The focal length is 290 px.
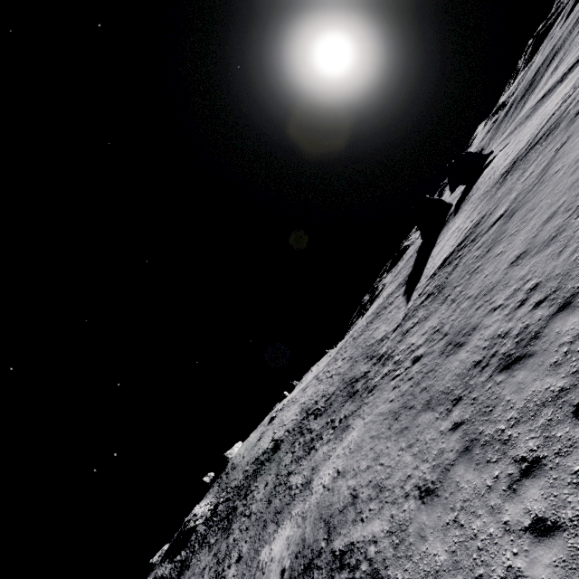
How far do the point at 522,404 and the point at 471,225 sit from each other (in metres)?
21.6

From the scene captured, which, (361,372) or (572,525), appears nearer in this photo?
(572,525)

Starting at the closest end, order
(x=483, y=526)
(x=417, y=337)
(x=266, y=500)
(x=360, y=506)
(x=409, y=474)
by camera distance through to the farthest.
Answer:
(x=483, y=526) → (x=409, y=474) → (x=360, y=506) → (x=417, y=337) → (x=266, y=500)

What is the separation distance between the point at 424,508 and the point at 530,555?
350 centimetres

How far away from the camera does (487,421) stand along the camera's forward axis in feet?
23.0

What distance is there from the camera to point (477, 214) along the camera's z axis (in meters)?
24.4

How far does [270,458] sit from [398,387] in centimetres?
2984

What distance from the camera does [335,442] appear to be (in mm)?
20938

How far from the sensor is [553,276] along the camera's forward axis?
26.7ft

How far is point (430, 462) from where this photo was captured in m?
8.36

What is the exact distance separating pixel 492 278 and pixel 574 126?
395 inches

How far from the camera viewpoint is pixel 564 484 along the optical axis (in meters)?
4.30

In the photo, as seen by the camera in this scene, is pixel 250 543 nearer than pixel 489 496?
No

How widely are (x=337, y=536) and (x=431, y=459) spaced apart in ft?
17.9

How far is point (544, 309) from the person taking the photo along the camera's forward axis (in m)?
7.57

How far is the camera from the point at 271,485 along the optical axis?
1138 inches

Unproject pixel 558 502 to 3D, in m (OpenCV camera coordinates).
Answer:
(3.93, 3.11, 4.23)

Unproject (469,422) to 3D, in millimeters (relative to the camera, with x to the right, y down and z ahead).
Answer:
(4771, 3545, 7691)

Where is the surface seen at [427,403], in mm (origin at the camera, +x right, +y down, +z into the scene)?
(5272, 4339, 11062)

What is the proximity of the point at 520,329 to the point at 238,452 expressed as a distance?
67358 millimetres

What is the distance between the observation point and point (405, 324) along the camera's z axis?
23.9 metres

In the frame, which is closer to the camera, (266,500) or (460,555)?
(460,555)

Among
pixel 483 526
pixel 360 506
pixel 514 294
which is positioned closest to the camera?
pixel 483 526
